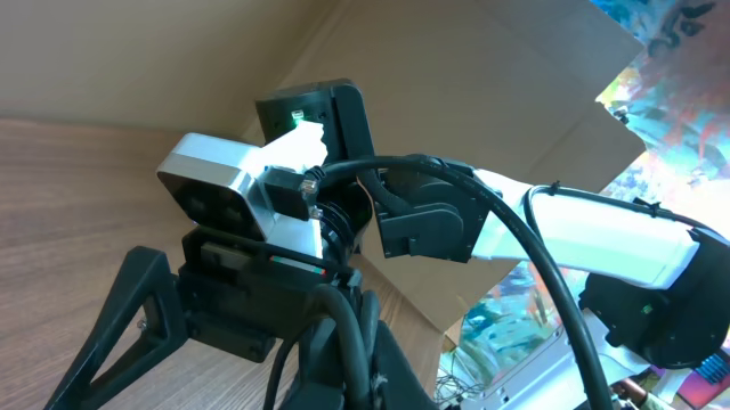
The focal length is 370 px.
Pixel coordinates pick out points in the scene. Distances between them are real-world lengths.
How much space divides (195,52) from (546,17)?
752 mm

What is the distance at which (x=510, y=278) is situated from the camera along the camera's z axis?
7.824 feet

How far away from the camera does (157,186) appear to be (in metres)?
0.638

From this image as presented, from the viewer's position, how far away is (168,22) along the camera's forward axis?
0.624 metres

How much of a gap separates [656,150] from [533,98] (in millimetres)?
1857

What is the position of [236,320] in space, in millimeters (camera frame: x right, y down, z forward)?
(-72, 64, 205)

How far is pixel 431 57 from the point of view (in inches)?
34.99

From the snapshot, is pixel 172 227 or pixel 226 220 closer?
pixel 226 220

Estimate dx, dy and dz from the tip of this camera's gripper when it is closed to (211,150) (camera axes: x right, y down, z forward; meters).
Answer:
(-0.061, -0.056, 0.052)

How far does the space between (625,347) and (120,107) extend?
2.722ft

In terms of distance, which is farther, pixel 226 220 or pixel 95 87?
pixel 95 87

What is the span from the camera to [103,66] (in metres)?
0.592

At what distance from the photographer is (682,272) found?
29.0cm

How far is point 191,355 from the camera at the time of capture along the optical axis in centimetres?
44.1

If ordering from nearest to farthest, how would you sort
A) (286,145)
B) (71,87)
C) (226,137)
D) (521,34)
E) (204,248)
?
(286,145)
(204,248)
(71,87)
(521,34)
(226,137)

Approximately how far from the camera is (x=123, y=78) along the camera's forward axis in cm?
63.6

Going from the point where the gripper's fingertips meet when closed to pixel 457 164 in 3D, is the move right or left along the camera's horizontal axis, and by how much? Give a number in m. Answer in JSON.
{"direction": "right", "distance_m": 0.071}

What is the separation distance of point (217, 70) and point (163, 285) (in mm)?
731

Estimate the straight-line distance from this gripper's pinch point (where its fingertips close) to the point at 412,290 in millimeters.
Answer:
908

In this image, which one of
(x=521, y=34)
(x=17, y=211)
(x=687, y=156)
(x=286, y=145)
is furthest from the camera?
(x=687, y=156)

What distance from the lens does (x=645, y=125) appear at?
2.148m

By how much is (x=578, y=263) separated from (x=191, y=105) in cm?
81.1

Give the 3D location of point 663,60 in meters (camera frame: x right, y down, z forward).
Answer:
(1.693, -0.828, 2.081)

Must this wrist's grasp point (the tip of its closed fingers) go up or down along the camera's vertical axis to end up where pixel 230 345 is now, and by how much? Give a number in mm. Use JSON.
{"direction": "down", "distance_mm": 46}

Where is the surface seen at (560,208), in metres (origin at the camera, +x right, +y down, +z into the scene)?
(0.144, 0.002, 0.271)

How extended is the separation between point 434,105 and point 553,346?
653 mm

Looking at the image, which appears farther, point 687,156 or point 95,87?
point 687,156
